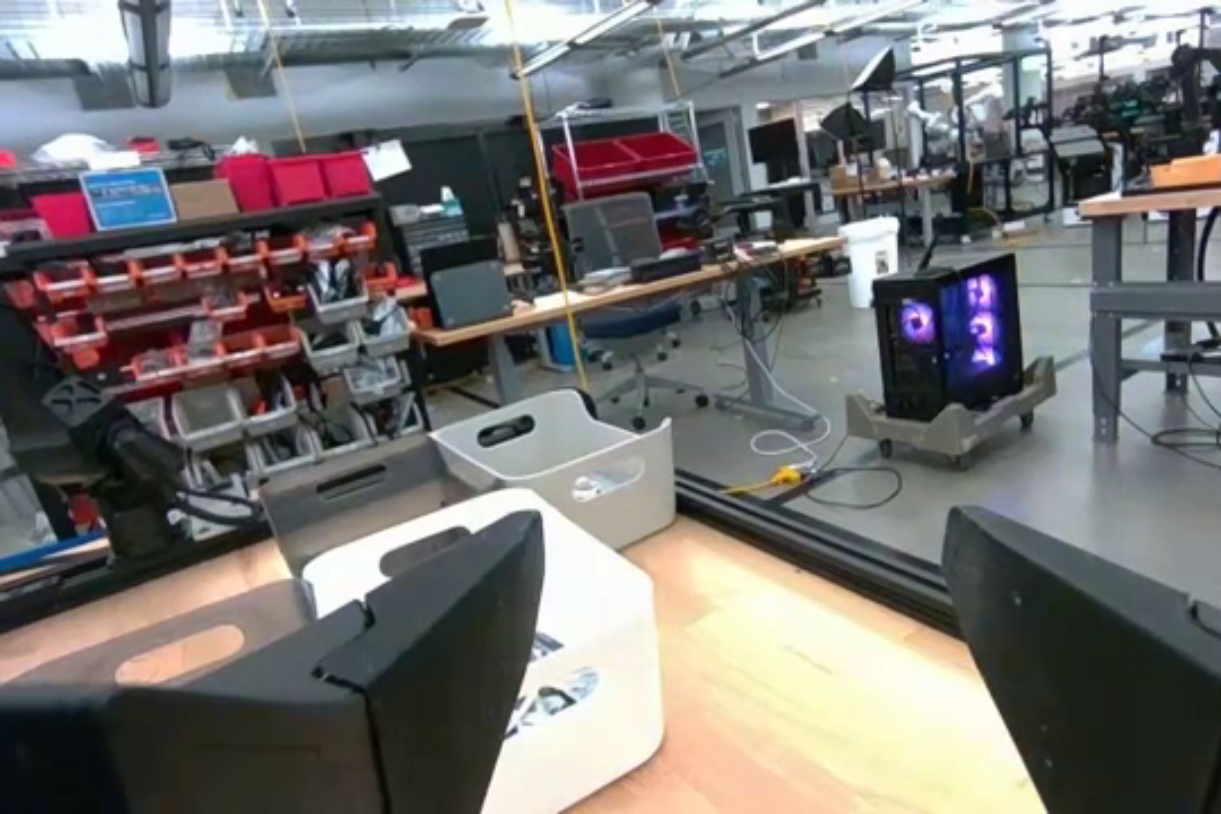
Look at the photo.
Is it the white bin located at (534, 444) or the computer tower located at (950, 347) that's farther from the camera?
computer tower
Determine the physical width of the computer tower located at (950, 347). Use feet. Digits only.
1.7
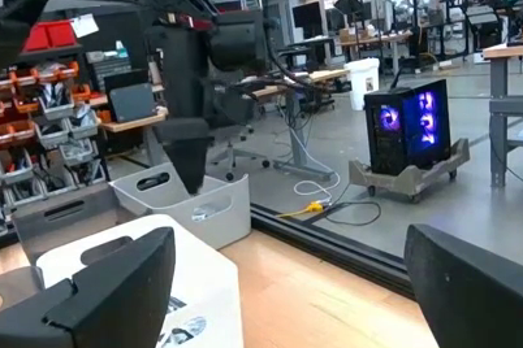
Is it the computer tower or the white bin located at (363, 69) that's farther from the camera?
white bin
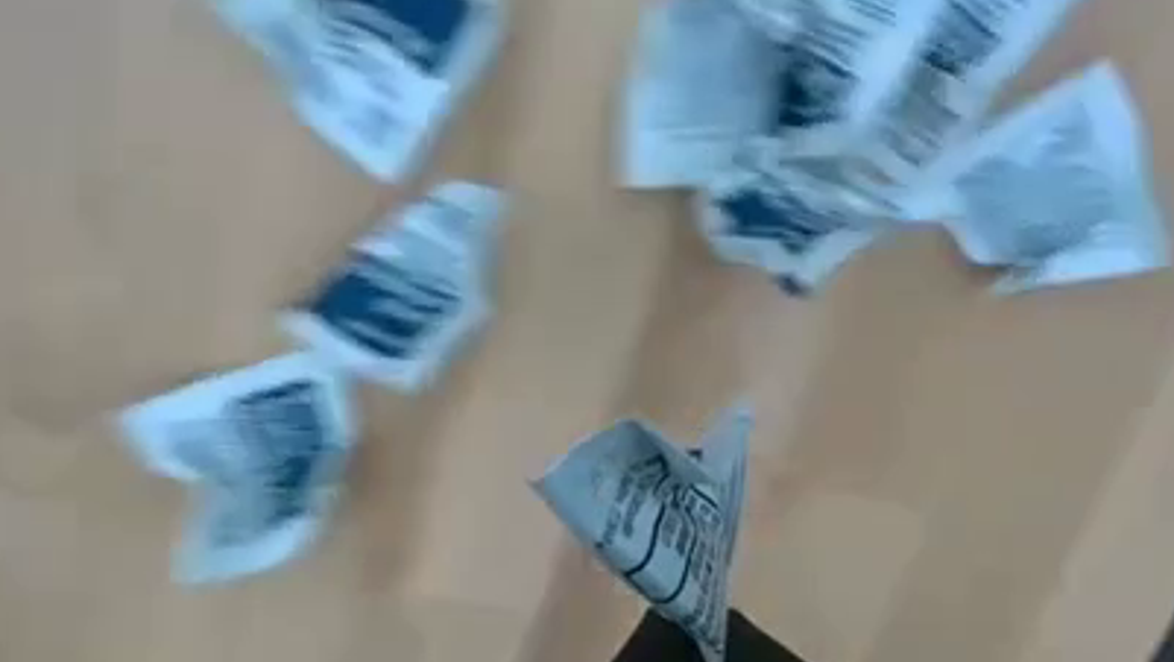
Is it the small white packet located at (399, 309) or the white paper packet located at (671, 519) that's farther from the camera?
small white packet
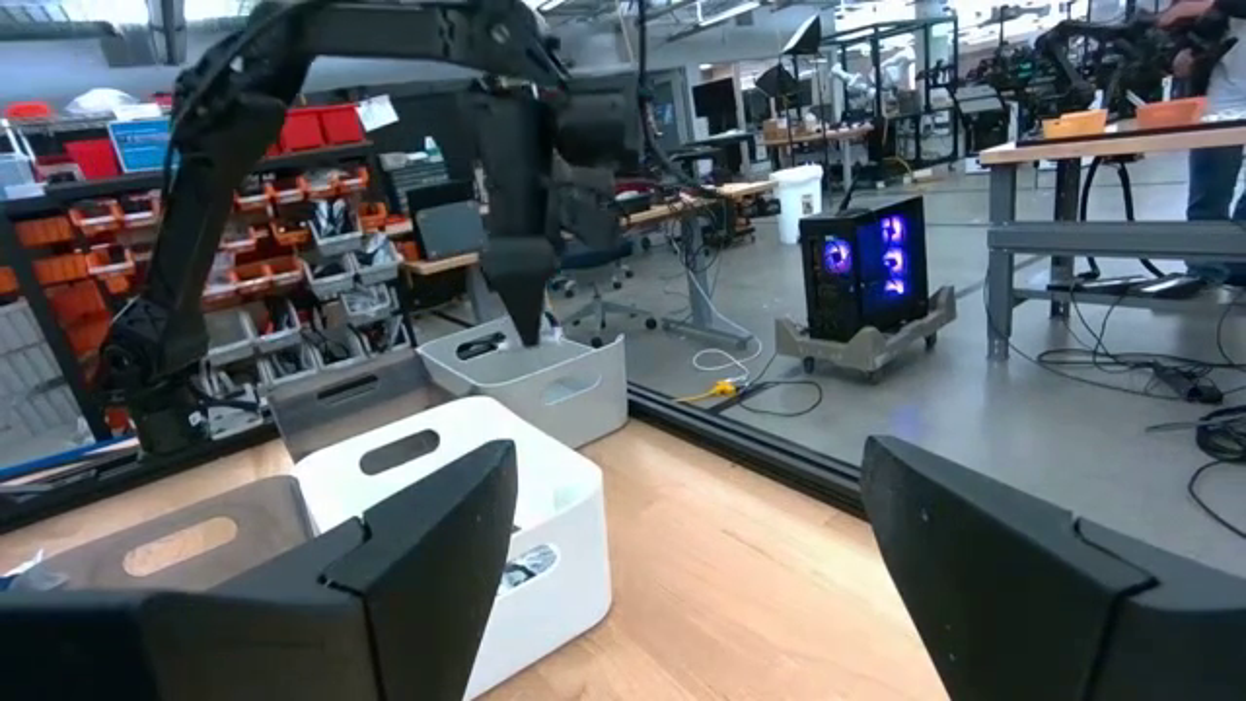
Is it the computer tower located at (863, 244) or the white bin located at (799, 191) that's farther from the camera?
white bin
